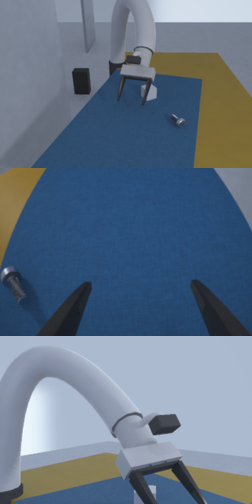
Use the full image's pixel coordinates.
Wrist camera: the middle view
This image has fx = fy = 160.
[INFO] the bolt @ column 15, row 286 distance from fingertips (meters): 0.158
